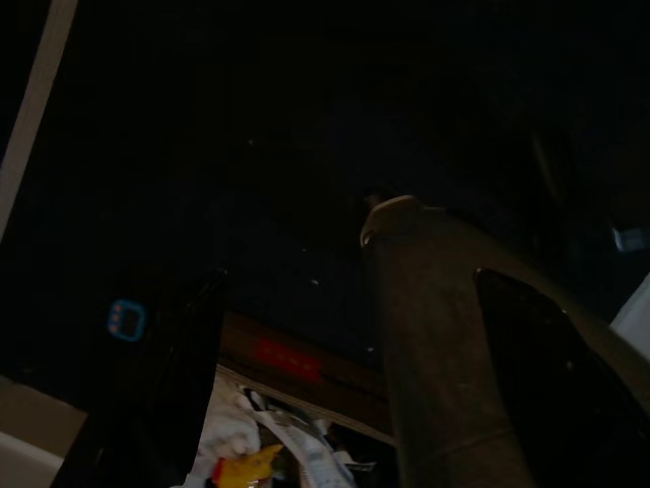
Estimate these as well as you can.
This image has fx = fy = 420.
Work out how far pixel column 299, row 262 is from the point at column 437, row 347. Tell me briefly.

My estimate is 19.7 inches.

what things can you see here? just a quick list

gripper fingers, a brownish tapered object, an open box, crumpled wrappers

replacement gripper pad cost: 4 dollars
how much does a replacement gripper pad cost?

a replacement gripper pad costs 4 dollars.

How much is the distance from pixel column 493, row 366 to pixel column 588, row 121? Tell me briefly.

I'd say 22.8 inches.

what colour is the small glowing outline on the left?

it's blue.

dist pixel column 516, row 290 to pixel column 297, row 246? Tell me briefly.

Roughly 20.7 inches in a straight line.

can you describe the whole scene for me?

it's a very dim view past two dark gripper fingers, over a dark surface. a long brownish object with a tapered end sits right of the middle, and at the bottom there's an open box with crumpled white and yellow packaging in it. a pale strip runs along the upper left.

In this picture, how far from the camera is pixel column 297, row 246? Tell me briefly.

Close to 24.1 inches.

